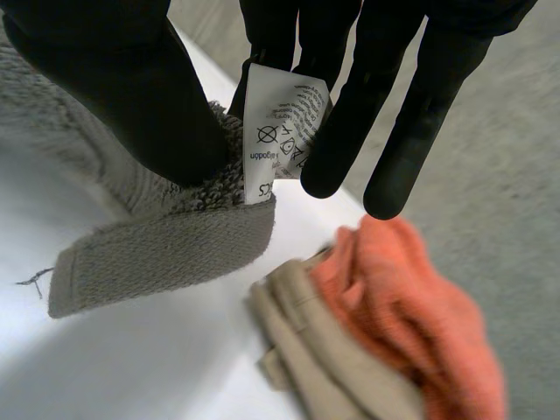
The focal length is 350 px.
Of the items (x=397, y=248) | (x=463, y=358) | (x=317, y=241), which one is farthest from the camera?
(x=317, y=241)

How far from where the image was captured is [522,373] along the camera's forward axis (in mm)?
699

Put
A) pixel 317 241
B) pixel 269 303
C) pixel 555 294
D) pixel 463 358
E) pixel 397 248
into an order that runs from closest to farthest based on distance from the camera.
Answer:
pixel 463 358, pixel 269 303, pixel 397 248, pixel 317 241, pixel 555 294

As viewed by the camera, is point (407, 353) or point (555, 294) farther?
point (555, 294)

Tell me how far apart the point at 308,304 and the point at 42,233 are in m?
0.198

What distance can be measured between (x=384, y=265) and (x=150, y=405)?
0.195m

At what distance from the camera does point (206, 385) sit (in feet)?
0.800

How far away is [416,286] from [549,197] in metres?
0.484

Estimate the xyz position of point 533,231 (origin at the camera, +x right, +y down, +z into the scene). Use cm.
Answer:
(44.8, 4.3, 59.7)

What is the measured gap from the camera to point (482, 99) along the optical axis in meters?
0.551

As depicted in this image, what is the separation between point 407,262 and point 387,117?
1.149ft

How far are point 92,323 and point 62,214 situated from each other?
7.9cm

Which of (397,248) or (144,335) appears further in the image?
(397,248)

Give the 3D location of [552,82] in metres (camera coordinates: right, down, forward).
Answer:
(0.416, -0.188, 0.515)

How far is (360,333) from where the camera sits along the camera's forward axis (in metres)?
0.273

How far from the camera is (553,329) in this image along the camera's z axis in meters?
0.646

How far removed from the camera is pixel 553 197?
56.8 cm

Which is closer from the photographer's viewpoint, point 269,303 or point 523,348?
point 269,303

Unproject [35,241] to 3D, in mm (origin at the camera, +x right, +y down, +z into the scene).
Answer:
(-156, 22, 221)

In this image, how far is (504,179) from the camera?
0.582 m

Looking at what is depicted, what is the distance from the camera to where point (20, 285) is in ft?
0.672

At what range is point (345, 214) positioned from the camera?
0.598 metres

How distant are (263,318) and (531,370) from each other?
704 mm
